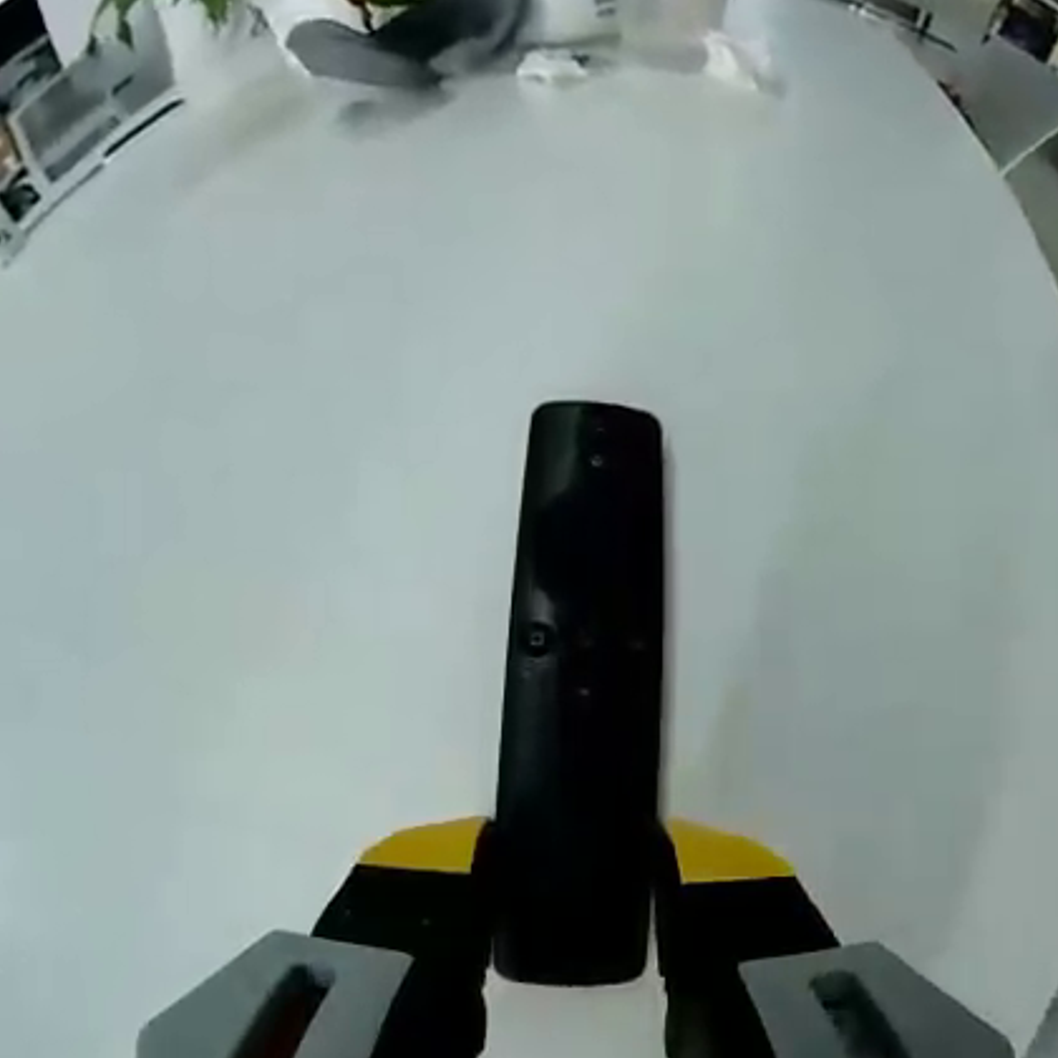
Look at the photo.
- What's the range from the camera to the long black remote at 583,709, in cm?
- 11.0cm
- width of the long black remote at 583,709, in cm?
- 3.4cm
